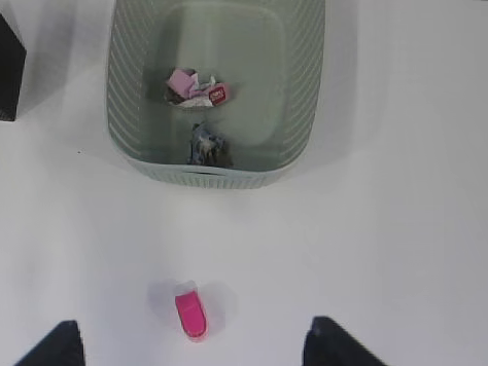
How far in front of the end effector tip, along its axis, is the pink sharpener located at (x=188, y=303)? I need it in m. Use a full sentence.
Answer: The fingertips would draw level with the pink sharpener located at (x=188, y=303) after a forward move of 0.235 m.
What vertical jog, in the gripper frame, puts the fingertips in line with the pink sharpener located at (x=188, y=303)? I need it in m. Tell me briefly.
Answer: Move 0.145 m down.
